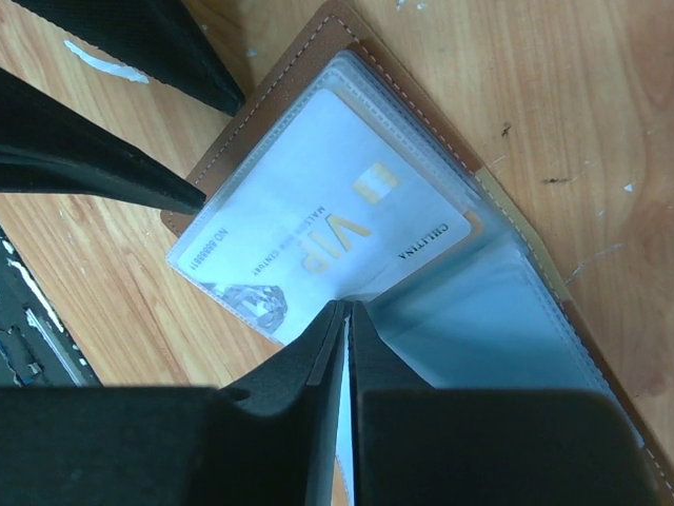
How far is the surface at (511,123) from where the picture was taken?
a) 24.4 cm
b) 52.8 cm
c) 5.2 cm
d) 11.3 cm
d

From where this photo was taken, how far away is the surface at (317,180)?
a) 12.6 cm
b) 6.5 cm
a

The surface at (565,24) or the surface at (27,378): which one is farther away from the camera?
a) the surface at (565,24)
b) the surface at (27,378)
b

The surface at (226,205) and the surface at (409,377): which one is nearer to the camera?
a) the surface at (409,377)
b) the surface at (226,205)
a

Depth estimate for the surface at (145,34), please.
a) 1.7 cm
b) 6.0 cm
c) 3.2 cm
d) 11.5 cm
d

